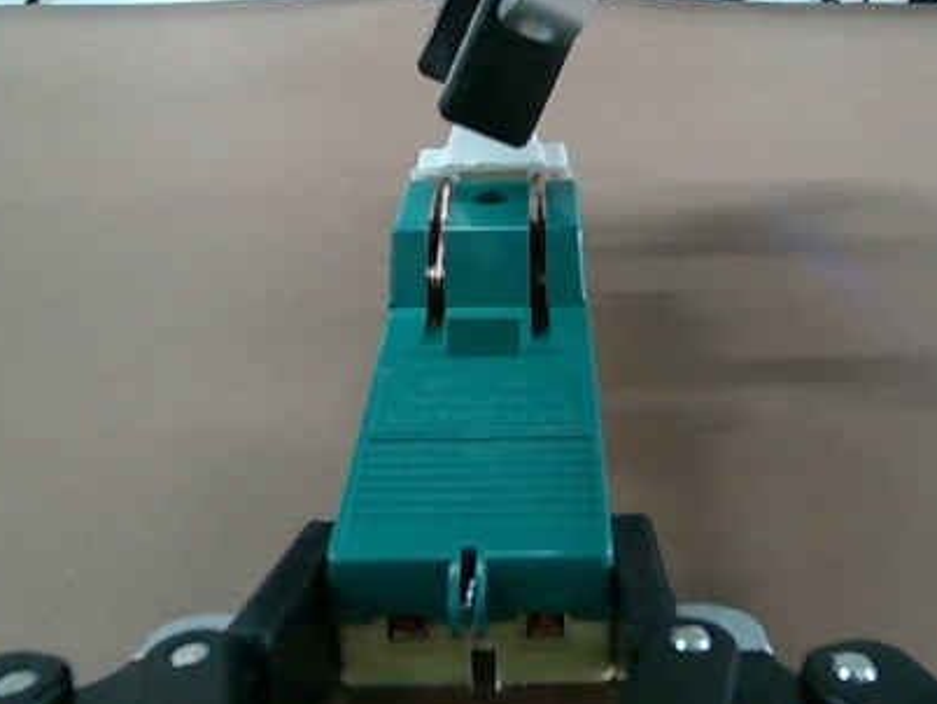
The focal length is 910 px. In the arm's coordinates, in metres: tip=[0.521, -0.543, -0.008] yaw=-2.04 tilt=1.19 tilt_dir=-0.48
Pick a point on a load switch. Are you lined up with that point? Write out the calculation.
Load switch: pixel (483, 402)
Spot straight below the gripper: (477, 566)
Gap right in the image: about 0.001 m
Gap up in the image: about 0.012 m
Image right, in the arm's axes = (cos(yaw), sin(yaw)) = (cos(-2.04), sin(-2.04)) = (-0.452, -0.892)
Image up, in the arm's axes = (-sin(yaw), cos(yaw)) = (0.892, -0.452)
Move = gap right * image right + gap up * image up = 0.001 * (-0.452, -0.892) + 0.012 * (0.892, -0.452) = (0.010, -0.006) m
Goal = tip + move = (0.521, -0.543) + (0.010, -0.006) = (0.531, -0.549) m
Length of the move = sqrt(0.010^2 + (-0.006)^2) = 0.012 m
Lined up (within 0.02 m)? 0.012 < 0.02, so yes
